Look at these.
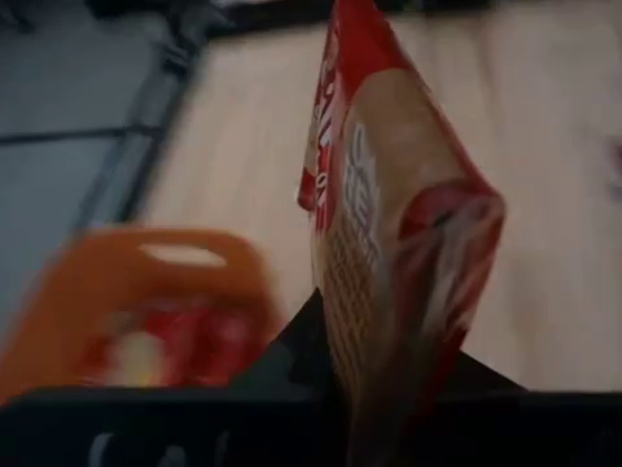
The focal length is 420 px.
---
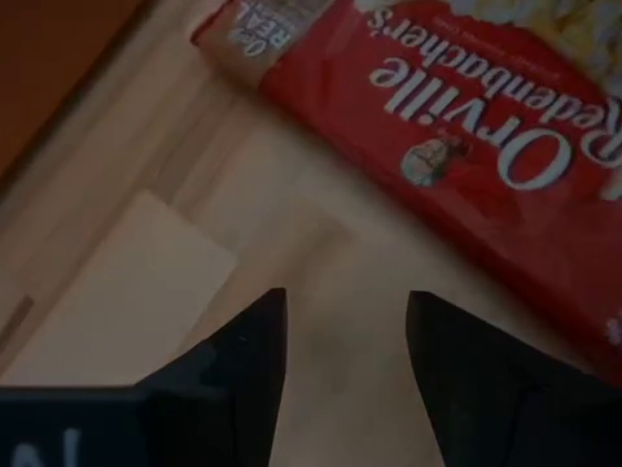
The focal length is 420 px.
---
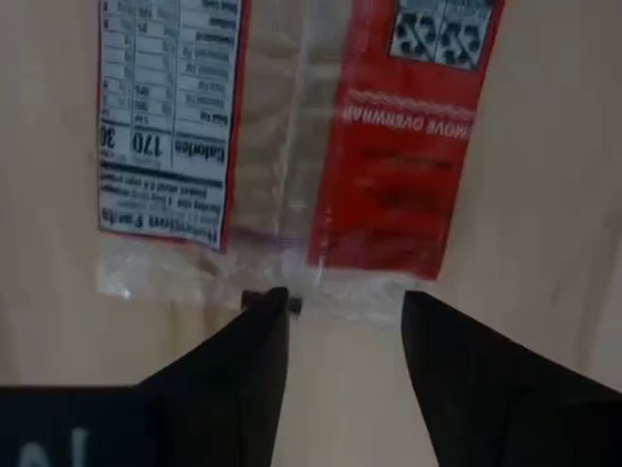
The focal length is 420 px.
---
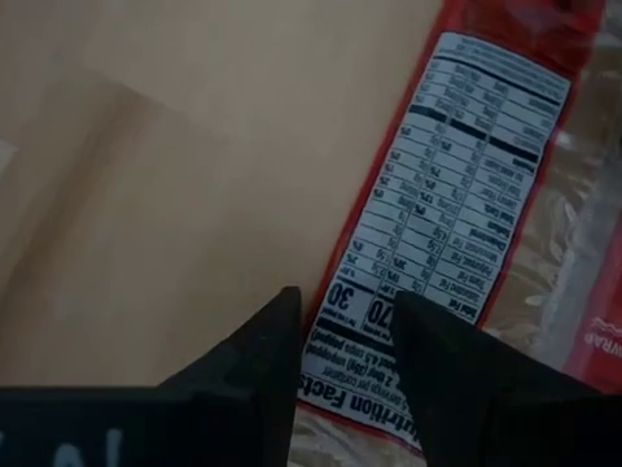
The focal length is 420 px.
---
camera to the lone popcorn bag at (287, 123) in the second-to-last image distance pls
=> 11.5 centimeters
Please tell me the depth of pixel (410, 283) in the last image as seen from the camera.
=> 11.0 centimeters
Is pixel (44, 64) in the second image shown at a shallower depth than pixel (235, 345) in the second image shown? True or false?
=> false
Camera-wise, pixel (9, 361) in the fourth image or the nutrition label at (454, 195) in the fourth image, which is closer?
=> pixel (9, 361) in the fourth image
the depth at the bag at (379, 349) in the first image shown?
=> 5.8 centimeters
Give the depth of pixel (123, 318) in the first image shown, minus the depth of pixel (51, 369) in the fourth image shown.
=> 26.4 centimeters
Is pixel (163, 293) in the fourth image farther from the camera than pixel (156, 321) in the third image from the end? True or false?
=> false
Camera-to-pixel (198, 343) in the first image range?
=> 30.6 centimeters
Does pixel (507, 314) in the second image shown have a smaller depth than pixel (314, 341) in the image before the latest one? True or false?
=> true
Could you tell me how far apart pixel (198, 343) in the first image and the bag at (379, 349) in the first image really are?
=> 27.2 centimeters
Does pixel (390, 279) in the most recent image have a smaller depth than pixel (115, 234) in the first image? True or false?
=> true
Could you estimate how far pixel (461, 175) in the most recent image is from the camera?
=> 11.5 centimeters
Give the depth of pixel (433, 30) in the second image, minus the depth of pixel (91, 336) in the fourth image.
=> 2.2 centimeters
